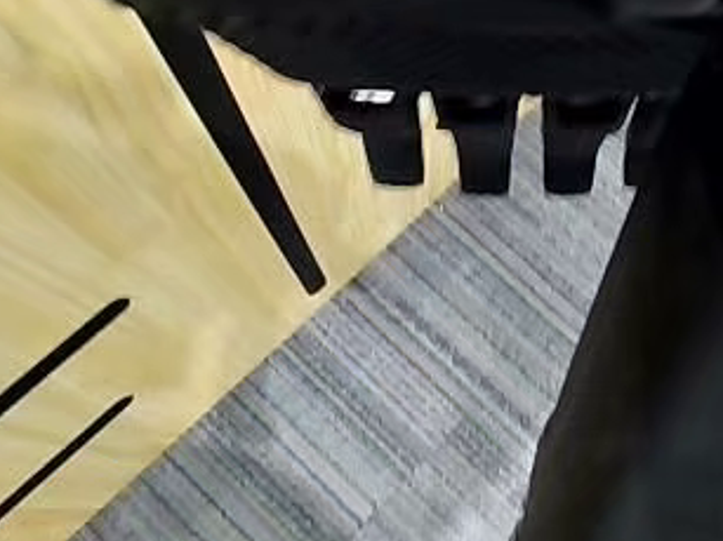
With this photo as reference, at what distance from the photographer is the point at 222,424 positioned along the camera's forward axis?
0.706m

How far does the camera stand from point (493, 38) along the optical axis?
2.65 inches

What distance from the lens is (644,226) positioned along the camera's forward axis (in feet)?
0.205

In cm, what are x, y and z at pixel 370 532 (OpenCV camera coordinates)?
(1.0, 23.7, 65.5)

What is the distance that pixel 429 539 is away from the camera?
645 millimetres

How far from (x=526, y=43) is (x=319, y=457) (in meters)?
0.648

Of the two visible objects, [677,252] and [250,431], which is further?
[250,431]

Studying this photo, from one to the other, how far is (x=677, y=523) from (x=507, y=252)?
0.664 meters

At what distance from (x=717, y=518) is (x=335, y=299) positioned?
0.668m

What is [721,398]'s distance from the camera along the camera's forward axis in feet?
0.179

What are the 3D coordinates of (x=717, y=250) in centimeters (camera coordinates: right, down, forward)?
(2.8, -0.2, 5.3)

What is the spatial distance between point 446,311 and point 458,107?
0.588m

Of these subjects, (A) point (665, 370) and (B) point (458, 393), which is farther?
(B) point (458, 393)

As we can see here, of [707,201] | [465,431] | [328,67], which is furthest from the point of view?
[465,431]

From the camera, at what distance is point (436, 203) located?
2.420ft

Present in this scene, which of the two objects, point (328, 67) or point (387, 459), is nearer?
point (328, 67)

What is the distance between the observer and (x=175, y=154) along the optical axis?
0.321m

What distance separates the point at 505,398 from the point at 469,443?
0.176ft

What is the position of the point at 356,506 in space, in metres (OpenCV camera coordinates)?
(-0.002, 0.216, 0.664)

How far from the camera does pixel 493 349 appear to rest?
2.257ft

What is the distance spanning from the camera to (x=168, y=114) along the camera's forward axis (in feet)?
0.983

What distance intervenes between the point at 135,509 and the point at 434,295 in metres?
0.324

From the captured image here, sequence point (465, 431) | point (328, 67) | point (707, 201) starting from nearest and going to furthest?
point (707, 201) < point (328, 67) < point (465, 431)
